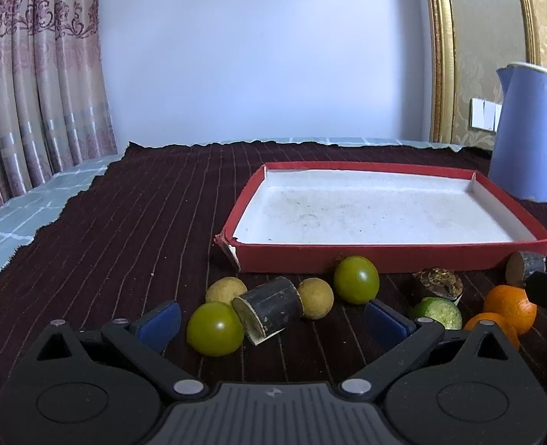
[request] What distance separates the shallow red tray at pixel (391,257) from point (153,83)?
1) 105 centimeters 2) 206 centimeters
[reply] 1)
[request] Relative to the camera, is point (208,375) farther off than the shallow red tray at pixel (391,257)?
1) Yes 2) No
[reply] 2)
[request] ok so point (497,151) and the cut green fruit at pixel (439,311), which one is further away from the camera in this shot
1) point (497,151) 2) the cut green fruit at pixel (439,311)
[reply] 1)
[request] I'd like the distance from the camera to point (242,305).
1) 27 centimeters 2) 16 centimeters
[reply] 2)
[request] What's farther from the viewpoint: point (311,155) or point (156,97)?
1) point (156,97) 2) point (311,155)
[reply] 1)
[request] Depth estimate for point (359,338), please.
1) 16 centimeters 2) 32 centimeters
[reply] 1)
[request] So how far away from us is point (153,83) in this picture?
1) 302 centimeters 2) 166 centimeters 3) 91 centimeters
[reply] 3)
